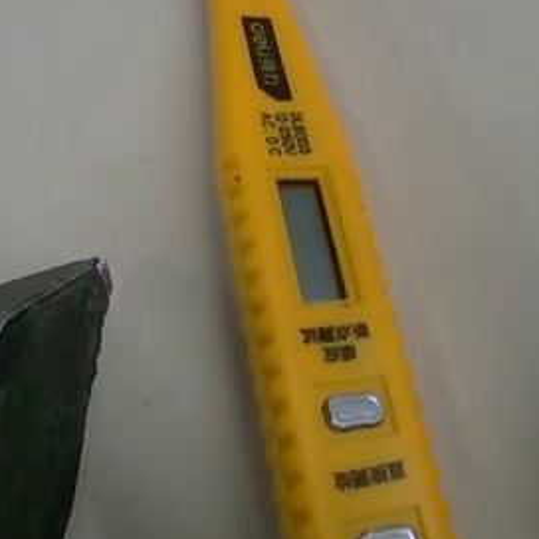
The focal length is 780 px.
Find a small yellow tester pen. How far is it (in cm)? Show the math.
Position in the image: (312, 288)
Opposite edges: (233, 251), (369, 222)
Span in pixels = √((369 - 233)² + (251 - 222)²) = 139 px
Real span ≈ 1.7 cm
Distance from the camera = focal length · real span / span in pixels = 780 · 1.7 / 139 = 9.5 cm
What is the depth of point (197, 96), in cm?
11.2
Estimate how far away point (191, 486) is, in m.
0.092
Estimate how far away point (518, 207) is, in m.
0.106
